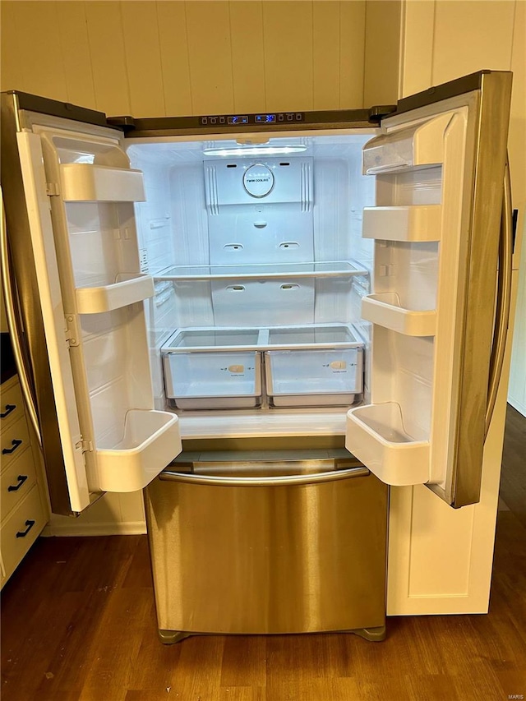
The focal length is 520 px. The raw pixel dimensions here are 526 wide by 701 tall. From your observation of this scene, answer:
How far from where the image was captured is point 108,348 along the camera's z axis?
136cm

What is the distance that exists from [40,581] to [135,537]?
40cm

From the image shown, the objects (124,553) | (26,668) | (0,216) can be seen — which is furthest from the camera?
(124,553)

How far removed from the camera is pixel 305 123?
1353 mm

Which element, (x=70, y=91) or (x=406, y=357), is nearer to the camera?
(x=406, y=357)

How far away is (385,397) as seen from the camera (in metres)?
1.52

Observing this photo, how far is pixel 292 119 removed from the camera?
135 cm

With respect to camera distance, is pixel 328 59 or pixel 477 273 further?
pixel 328 59

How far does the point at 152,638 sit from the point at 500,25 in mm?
2036

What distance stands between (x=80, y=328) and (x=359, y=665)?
51.6 inches

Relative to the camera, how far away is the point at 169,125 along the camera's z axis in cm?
136

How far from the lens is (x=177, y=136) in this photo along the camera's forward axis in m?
1.38

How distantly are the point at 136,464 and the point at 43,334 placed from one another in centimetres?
36

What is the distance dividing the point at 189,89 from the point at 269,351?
994mm

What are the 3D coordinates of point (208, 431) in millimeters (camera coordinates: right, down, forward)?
(-164, 245, 1578)

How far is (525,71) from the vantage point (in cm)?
132

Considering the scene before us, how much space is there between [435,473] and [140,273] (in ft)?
2.95

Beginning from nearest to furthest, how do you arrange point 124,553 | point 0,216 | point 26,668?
point 0,216 → point 26,668 → point 124,553

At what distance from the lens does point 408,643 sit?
1673 millimetres

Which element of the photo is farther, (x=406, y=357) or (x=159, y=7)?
(x=159, y=7)

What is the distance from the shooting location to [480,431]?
3.64ft

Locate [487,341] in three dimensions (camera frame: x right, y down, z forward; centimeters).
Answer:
(46, -2, 107)

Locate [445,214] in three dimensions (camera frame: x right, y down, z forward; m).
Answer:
(0.36, -0.27, 1.05)
